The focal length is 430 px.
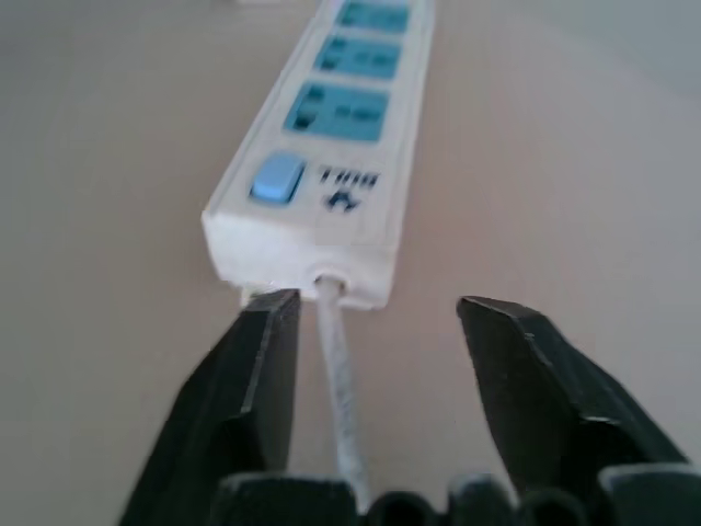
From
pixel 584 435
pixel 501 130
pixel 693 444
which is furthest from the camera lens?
pixel 501 130

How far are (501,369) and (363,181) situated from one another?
0.085m

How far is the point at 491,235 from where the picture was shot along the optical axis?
0.596 feet

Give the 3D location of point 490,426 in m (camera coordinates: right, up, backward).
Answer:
(0.029, -0.033, -0.086)

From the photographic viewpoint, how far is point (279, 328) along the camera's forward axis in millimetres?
79

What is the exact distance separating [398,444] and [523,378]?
0.047 m

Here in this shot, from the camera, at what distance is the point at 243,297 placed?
156 mm

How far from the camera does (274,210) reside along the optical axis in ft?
0.446

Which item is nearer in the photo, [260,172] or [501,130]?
[260,172]

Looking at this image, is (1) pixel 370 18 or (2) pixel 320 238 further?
(1) pixel 370 18

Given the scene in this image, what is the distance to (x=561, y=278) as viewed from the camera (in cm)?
17.1

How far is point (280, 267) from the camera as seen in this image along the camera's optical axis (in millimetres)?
142

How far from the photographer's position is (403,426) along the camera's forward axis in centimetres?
11.3

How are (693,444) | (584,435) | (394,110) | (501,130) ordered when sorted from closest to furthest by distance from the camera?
1. (584,435)
2. (693,444)
3. (394,110)
4. (501,130)

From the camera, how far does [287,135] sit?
0.159 metres

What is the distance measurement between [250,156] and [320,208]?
3.4cm

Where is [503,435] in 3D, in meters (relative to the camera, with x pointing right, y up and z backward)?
(0.030, -0.033, -0.080)

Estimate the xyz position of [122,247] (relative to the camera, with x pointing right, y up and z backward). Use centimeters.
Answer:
(-8.5, 0.6, -16.3)

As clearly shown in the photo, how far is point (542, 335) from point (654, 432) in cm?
2.0

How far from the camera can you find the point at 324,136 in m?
0.160

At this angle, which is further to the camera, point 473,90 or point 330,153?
point 473,90

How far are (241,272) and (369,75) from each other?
0.345 feet

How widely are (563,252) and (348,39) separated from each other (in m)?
0.137
